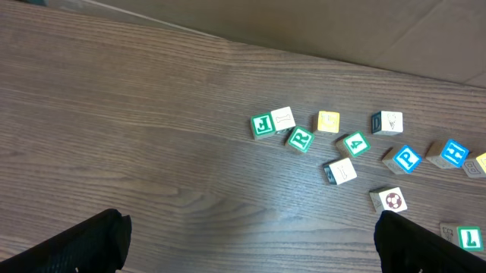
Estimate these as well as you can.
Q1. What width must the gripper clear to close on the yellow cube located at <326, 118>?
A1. ~1.4 in

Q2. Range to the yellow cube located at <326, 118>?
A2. ~14.0 in

